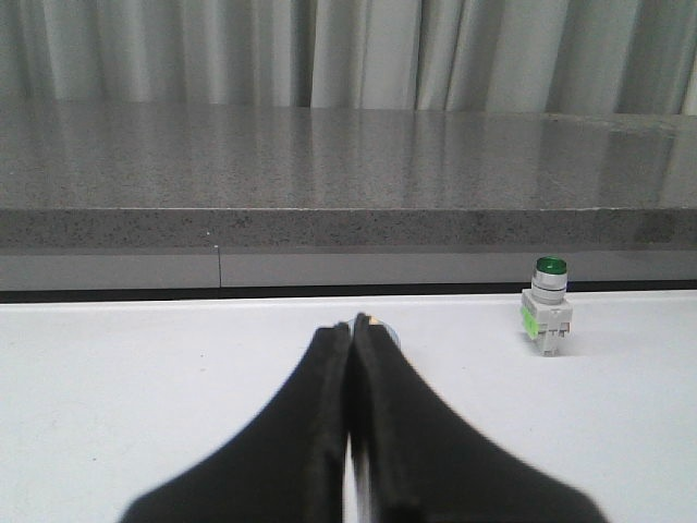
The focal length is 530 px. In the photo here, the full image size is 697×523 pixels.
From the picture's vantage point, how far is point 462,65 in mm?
1085

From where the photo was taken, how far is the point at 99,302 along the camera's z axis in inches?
20.35

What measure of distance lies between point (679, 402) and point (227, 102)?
92.3cm

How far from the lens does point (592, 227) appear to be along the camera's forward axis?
1.757 ft

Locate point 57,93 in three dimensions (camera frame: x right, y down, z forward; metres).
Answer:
(-0.559, -0.276, 1.031)

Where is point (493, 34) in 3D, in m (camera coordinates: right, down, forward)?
(0.303, -0.425, 1.126)

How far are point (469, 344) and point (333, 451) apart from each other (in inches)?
16.44

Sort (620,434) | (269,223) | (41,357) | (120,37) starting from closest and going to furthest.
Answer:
(620,434)
(41,357)
(269,223)
(120,37)

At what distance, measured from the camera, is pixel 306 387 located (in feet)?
0.292

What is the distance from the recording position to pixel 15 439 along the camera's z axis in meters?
0.350

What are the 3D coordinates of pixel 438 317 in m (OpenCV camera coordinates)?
(0.086, 0.077, 0.514)

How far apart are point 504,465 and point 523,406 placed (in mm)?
365

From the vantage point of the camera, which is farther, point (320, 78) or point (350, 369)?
point (320, 78)

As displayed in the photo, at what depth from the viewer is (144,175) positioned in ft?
1.923

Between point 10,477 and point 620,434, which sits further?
point 620,434

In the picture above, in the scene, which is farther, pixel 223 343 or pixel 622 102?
pixel 622 102

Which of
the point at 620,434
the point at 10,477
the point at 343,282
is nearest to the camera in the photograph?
the point at 10,477

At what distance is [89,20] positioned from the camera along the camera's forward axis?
1.018m

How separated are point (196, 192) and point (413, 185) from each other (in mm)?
230

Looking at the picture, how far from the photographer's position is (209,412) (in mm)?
382

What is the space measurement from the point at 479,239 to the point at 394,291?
104mm

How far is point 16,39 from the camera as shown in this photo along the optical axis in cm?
101.7

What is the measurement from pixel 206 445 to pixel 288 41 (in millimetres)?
850
